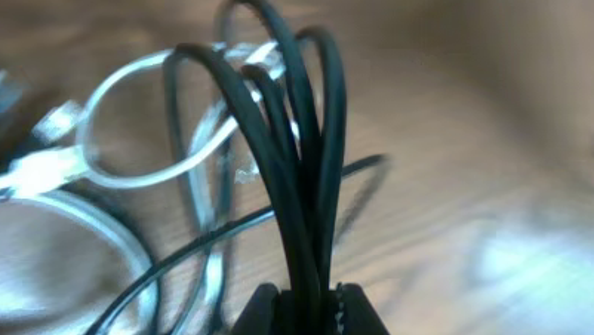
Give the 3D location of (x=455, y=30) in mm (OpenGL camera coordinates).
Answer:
(119, 103, -353)

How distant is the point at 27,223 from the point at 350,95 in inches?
7.40

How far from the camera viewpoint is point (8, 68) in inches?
8.08

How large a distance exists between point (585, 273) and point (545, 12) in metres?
0.247

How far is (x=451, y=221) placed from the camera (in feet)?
1.152

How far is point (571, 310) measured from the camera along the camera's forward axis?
0.437 meters

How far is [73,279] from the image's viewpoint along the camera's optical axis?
0.221m

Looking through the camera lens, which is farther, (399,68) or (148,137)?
(399,68)

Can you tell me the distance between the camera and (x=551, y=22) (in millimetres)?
421

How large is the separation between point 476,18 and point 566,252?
231 mm

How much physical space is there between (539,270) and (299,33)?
0.976ft

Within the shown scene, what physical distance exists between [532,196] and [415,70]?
6.59 inches

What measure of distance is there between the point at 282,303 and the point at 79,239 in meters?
0.164

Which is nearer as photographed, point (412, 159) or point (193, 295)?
point (193, 295)

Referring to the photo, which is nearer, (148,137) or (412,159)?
(148,137)

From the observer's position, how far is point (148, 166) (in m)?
0.237

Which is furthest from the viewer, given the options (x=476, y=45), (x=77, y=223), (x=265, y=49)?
(x=476, y=45)

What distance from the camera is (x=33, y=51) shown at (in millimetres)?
210

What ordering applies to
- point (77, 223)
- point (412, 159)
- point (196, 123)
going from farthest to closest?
point (412, 159), point (196, 123), point (77, 223)

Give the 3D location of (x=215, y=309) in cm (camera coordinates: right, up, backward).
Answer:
(-4.2, -7.4, -25.7)

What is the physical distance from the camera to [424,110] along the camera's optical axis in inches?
13.22

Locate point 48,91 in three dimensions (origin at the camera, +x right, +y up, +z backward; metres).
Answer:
(-0.110, 0.034, -0.214)

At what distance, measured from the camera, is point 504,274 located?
0.385 metres
